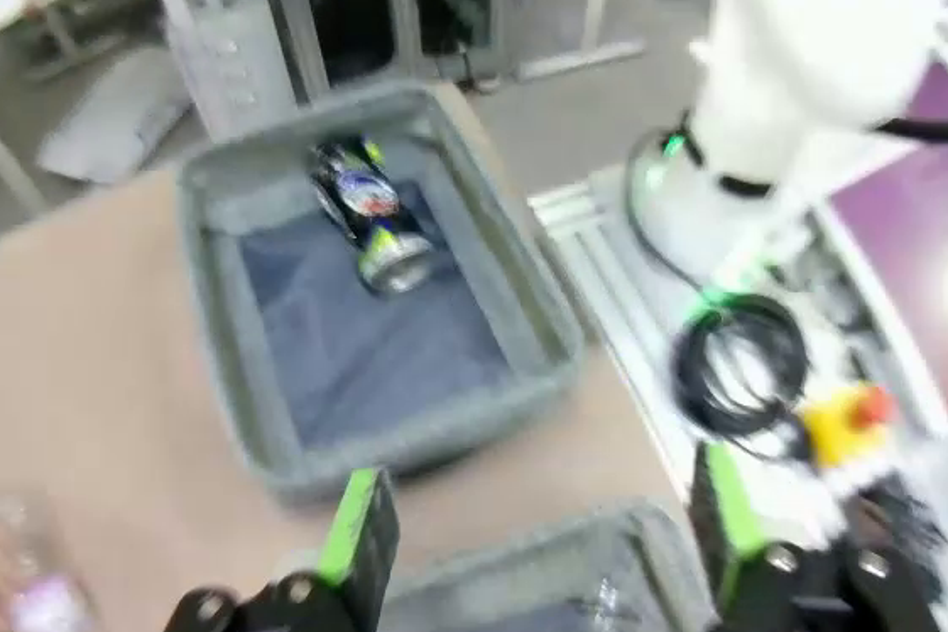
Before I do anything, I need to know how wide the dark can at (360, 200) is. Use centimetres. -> 4.8 cm
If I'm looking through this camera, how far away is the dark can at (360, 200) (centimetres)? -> 45.6 cm
